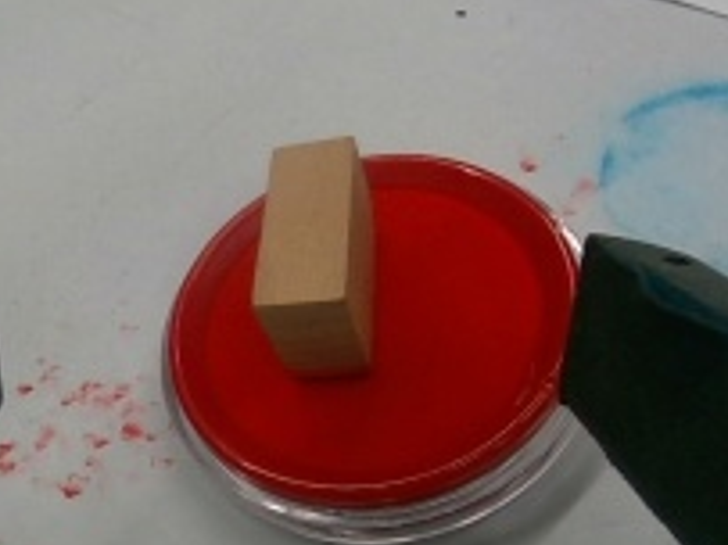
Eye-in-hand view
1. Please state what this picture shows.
The picture shows a light brown wooden block standing on a round red surface with a clear rim, with a dark gripper finger visible at the right.
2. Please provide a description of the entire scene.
A tan wooden block stands on a round, red, dish-like object with a clear rim, which rests on a white surface. Red specks are scattered on the surface, mostly at the left, and a faint blue curved mark is visible at the upper right. A dark, greenish gripper finger extends into view from the right edge.
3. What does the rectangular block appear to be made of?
Wood
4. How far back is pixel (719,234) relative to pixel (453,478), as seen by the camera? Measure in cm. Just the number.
3.7
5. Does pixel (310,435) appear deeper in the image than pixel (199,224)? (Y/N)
N
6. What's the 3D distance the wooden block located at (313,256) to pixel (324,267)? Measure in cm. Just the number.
0.3
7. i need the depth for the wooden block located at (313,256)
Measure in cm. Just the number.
12.3
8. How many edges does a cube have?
A cube has twelve edges.
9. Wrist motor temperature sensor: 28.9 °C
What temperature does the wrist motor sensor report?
28.9 °C
